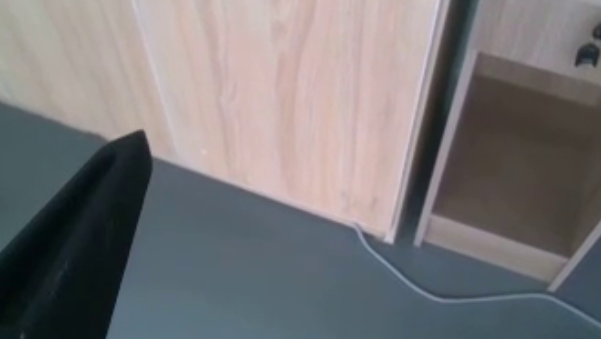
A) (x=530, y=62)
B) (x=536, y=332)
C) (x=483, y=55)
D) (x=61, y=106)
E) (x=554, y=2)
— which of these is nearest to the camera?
(x=554, y=2)

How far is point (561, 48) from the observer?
0.696 metres

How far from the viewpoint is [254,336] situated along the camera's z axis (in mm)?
1087

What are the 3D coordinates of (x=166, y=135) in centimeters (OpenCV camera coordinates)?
(-24.7, -6.1, 113.1)

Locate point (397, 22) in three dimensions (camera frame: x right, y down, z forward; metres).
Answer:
(0.122, -0.180, 0.743)

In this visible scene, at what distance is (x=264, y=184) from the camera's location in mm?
1132

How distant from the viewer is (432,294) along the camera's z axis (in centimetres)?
113.8

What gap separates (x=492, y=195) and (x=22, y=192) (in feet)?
3.032

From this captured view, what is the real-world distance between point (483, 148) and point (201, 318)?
62.7 cm

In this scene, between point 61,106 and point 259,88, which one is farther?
point 61,106

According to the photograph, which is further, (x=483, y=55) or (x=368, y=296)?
(x=368, y=296)

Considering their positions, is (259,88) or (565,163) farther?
(565,163)

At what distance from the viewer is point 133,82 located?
3.431 ft

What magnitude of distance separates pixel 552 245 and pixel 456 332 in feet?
0.774

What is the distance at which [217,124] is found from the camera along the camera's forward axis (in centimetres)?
104.5

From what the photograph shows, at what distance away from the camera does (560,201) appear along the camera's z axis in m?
1.106

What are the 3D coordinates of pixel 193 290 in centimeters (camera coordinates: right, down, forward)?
(-19.7, 22.8, 113.4)

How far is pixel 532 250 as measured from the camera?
3.496 feet

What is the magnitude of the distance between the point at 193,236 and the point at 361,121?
0.468 metres

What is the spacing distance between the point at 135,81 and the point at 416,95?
0.491 m

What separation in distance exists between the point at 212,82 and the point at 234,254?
37.1 cm

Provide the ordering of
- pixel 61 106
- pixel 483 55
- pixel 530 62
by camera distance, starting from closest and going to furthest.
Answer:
1. pixel 530 62
2. pixel 483 55
3. pixel 61 106

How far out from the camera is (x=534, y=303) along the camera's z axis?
1.131 metres
